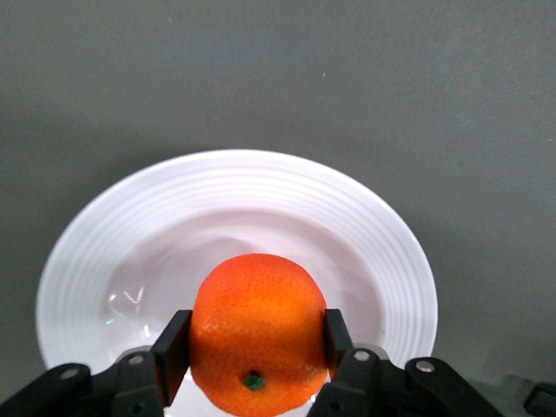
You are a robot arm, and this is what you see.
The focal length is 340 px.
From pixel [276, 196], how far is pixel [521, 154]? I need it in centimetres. 15 cm
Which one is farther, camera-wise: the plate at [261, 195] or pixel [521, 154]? Pixel [521, 154]
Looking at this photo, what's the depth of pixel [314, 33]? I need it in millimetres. 169 mm
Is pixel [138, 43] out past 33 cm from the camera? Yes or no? No
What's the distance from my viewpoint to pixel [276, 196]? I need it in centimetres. 17 cm
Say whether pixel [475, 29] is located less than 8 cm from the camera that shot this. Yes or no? No
